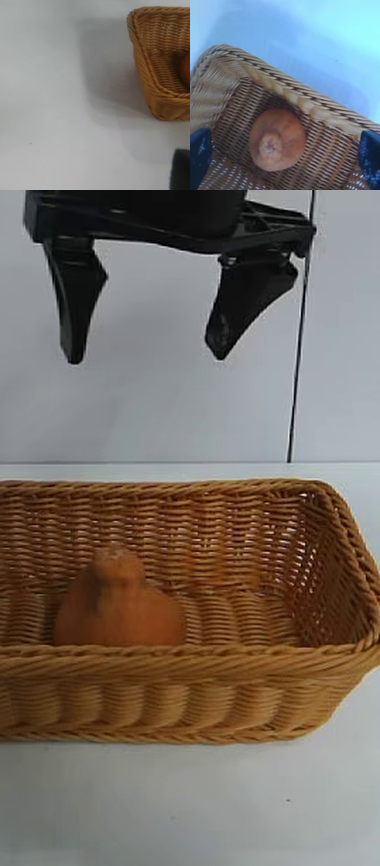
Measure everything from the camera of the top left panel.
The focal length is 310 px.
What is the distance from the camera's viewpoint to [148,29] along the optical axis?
0.506 metres

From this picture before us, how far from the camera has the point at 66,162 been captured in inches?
15.26

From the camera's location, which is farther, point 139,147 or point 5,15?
point 5,15

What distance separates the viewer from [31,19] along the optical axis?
0.570 metres

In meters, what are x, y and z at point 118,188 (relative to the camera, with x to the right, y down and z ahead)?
(0.028, 0.112, 0.373)

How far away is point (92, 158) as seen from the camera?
0.396 m

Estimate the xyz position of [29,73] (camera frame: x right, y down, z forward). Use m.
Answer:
(-0.100, -0.034, 0.481)

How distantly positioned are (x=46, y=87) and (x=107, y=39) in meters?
0.156

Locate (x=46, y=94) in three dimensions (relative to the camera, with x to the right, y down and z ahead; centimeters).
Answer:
(-7.0, -0.1, 45.7)

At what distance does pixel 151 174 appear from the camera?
1.283 ft

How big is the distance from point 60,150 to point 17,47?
208 millimetres

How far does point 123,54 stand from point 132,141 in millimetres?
172

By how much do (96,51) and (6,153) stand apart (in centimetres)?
23.5

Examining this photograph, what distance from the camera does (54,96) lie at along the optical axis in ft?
1.497

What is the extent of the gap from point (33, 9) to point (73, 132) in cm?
28.2

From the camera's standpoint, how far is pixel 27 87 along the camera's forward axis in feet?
1.514

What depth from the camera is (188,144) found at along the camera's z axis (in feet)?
1.406

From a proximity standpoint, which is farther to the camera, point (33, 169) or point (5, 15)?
point (5, 15)

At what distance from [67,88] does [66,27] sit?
146 millimetres

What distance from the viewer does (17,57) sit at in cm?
50.1
